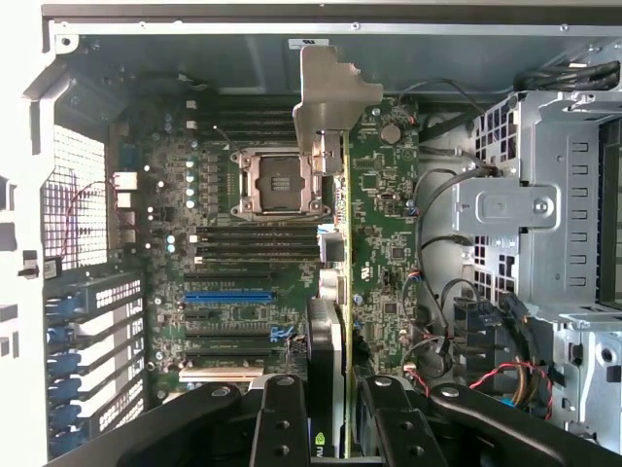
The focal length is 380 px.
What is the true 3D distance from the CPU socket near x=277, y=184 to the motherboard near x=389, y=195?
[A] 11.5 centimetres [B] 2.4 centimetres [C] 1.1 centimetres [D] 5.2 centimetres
A

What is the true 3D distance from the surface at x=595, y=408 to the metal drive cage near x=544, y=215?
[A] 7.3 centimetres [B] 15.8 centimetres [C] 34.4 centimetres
B

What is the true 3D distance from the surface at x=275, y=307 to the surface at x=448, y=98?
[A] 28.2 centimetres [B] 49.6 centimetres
A

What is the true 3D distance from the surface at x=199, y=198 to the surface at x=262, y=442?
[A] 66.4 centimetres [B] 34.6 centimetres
B

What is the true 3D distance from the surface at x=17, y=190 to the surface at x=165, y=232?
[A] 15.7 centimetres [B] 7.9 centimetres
A

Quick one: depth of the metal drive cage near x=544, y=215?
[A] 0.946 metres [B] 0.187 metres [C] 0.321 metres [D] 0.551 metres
C

